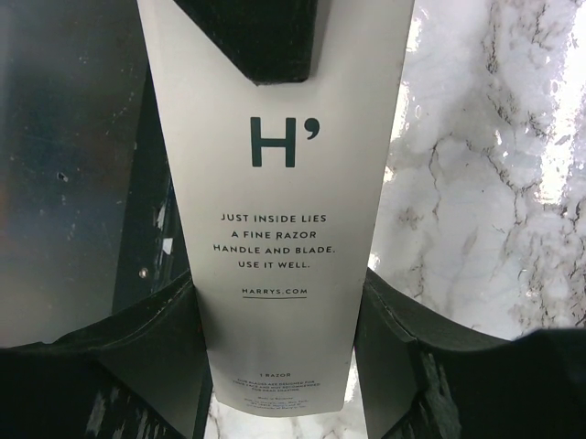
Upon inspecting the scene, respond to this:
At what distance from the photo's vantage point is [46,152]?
47.5 cm

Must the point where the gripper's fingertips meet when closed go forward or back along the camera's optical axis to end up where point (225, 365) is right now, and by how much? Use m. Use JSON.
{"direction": "back", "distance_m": 0.018}

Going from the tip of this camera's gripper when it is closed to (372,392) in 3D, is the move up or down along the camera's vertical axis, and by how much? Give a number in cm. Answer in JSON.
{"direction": "down", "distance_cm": 2.9}

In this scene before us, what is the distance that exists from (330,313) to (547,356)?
3.17 inches

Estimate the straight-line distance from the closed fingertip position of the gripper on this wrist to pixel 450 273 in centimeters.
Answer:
14.4

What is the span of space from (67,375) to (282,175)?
0.057 metres

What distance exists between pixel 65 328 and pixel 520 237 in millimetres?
505

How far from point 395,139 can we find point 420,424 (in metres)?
0.220

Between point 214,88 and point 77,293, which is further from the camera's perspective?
point 77,293

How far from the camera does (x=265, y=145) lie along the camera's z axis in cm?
8.3

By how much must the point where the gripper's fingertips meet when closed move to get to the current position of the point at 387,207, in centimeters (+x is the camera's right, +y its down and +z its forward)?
(7.3, -3.0, 11.3)

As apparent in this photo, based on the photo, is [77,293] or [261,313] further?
[77,293]

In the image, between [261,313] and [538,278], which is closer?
[261,313]

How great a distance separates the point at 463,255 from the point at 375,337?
0.550 ft

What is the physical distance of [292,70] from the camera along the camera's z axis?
0.230 ft

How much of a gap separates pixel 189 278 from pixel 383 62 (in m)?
0.087

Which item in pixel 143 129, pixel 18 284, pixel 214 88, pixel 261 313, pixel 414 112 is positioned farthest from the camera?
pixel 18 284

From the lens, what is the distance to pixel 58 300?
1.503ft

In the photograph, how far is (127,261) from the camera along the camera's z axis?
0.395 meters

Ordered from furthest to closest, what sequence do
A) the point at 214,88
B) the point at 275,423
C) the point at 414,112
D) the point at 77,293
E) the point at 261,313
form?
the point at 77,293, the point at 275,423, the point at 414,112, the point at 261,313, the point at 214,88

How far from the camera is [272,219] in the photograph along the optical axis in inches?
3.70

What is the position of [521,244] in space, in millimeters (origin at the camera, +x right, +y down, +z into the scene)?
(141, 15, 221)

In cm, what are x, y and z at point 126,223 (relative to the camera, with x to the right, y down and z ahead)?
(-18.7, 0.2, 39.6)

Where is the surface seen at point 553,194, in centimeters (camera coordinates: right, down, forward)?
(15.5, -1.6, 21.4)

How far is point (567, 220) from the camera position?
0.211 meters

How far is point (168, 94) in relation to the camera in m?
0.079

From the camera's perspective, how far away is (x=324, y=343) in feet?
0.401
